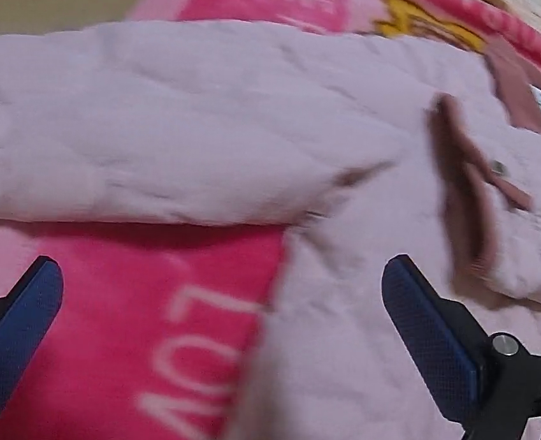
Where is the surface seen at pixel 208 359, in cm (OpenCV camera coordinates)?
(-3.0, 7.5, 19.7)

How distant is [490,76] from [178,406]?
40.0 centimetres

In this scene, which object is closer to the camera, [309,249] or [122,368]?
[122,368]

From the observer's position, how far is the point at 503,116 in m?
0.325

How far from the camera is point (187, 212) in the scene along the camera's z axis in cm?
19.6

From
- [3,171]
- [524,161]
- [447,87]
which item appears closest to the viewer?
[3,171]

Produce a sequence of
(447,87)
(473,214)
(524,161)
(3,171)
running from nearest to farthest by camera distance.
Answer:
(3,171)
(473,214)
(524,161)
(447,87)

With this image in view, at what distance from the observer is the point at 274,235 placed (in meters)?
0.241

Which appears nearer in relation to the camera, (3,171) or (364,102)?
(3,171)

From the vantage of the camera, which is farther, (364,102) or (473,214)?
(364,102)

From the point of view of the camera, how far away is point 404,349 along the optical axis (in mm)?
194

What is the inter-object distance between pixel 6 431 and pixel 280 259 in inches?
7.23

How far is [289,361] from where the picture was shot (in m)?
0.177

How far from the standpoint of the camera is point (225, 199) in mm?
203

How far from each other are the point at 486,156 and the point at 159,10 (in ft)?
0.995

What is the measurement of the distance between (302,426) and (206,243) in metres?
0.118

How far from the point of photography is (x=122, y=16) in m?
0.307

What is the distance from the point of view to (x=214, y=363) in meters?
0.197

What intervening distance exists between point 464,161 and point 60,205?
0.250m

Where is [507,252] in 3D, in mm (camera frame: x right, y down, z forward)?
(151, 27, 217)

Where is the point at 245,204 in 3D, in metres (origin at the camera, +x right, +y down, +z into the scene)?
(-0.013, -0.008, 0.207)

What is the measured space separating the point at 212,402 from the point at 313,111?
0.601 feet

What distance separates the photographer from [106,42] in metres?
0.252
